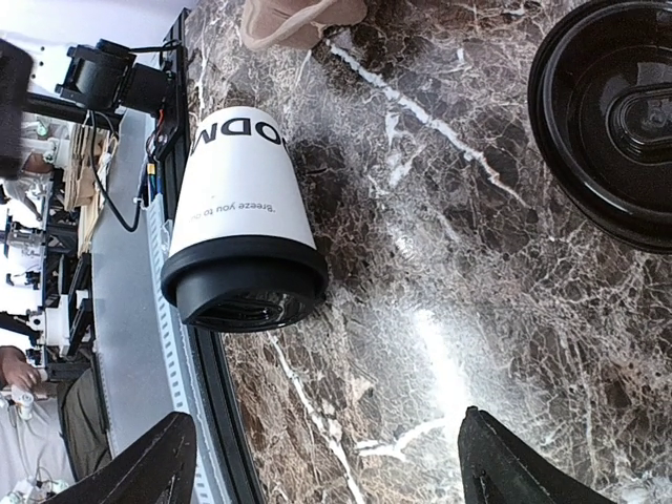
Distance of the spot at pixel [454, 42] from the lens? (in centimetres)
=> 16 cm
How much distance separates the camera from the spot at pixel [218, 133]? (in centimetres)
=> 20 cm
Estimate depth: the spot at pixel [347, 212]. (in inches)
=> 8 in
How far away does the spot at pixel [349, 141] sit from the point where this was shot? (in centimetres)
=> 21 cm
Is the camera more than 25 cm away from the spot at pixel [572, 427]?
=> No
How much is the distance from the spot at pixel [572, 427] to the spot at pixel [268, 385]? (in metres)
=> 0.19 m
